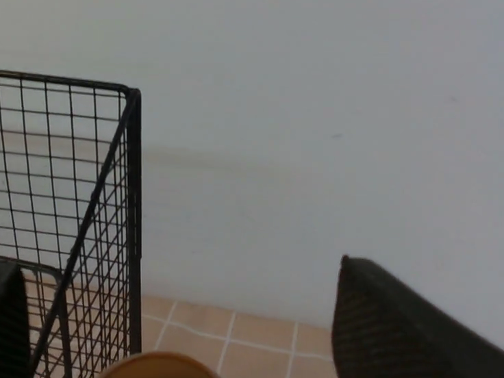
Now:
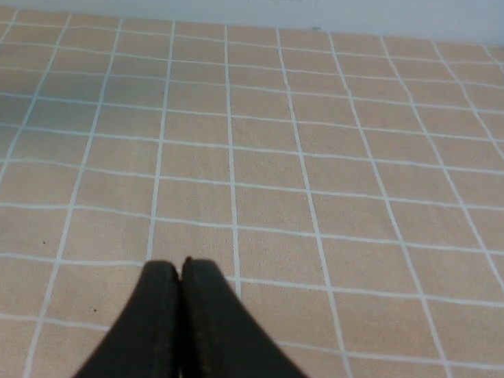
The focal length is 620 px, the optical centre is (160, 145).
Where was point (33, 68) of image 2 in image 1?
out of view
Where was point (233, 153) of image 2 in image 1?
out of view
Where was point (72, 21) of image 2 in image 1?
[297, 340]
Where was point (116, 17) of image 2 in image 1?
hidden
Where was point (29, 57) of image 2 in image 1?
out of view
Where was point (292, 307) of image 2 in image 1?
out of view
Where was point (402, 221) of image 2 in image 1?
out of view
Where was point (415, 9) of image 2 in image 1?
out of view
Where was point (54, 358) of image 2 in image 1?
out of view
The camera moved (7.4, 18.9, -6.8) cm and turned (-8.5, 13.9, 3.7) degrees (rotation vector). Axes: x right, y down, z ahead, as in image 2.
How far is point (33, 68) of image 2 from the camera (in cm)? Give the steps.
In image 1: out of view, so can't triangulate
Depth by eye ≈ 50.5 cm
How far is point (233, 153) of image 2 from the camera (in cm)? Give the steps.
In image 1: out of view, so can't triangulate
Depth by eye ≈ 43.0 cm
